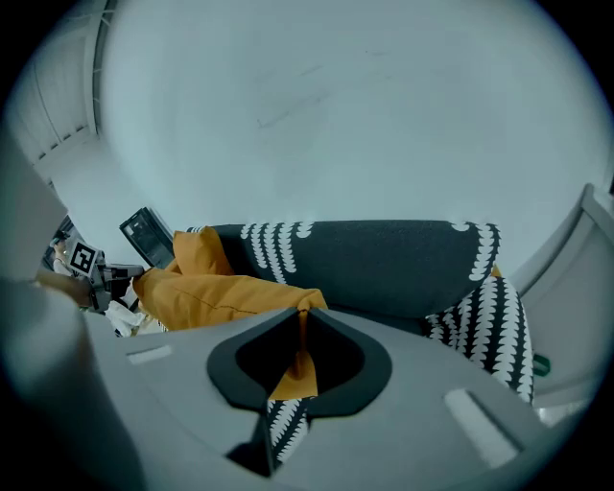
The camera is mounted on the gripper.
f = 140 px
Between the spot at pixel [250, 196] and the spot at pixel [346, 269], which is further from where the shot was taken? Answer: The spot at pixel [250, 196]
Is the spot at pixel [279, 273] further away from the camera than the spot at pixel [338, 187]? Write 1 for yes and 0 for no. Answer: 1
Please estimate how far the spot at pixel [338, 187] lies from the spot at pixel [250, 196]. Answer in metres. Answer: About 0.290 m
